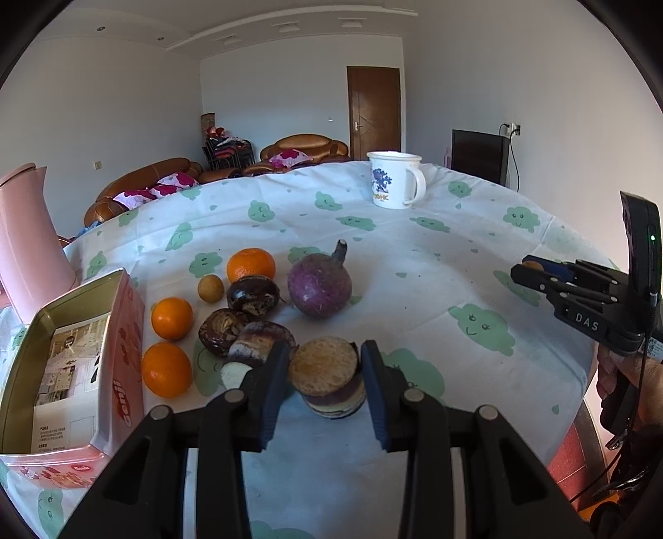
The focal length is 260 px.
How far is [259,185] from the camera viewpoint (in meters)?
0.431

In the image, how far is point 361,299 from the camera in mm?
217

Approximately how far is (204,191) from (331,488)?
46.3cm

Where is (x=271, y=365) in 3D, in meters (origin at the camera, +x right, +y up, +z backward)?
(-0.021, -0.033, -0.095)

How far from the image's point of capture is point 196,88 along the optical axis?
117.61 inches

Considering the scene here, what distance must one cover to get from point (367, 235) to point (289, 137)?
3.808 metres

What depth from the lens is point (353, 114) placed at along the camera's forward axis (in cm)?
346.0

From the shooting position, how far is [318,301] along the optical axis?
0.586ft

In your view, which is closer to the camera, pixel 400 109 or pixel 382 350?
pixel 382 350

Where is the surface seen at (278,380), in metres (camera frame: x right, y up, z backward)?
(-0.019, -0.039, -0.095)

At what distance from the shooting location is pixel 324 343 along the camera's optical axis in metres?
0.126

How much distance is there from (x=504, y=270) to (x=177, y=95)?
450.5 centimetres

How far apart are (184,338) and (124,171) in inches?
125.70

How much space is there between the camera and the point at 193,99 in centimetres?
302.5

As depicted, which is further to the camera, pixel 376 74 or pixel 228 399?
pixel 376 74

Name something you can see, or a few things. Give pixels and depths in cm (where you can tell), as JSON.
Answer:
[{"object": "white mug", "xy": [393, 178], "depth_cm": 38.6}, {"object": "small tan fruit", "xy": [209, 288], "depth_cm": 21.3}, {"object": "tablecloth", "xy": [414, 266], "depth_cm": 25.7}, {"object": "big purple round fruit", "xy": [319, 285], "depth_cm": 17.7}, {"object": "pink kettle", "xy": [29, 235]}, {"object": "open pink tin box", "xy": [75, 364]}]

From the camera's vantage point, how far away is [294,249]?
0.992 feet

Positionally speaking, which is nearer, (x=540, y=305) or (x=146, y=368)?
(x=146, y=368)
